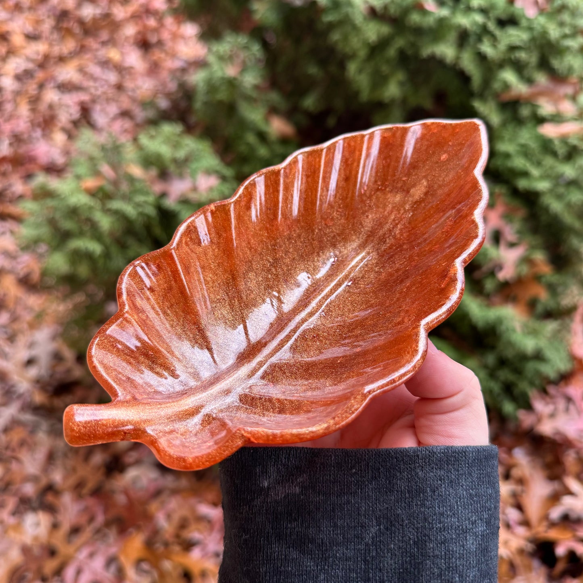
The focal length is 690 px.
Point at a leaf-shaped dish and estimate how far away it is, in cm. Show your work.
Position in the image: (292, 297)
Edge pixels: (70, 443), (484, 154)
Size in pixels = √((484 - 70)² + (443 - 154)²) = 505 px
Actual size ≈ 17.0 cm
Distance from the camera = focal length · actual size / size in pixels = 690 · 17.0 / 505 = 23.2 cm
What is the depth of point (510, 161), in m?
0.338
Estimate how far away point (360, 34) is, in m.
0.337
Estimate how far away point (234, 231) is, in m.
0.242
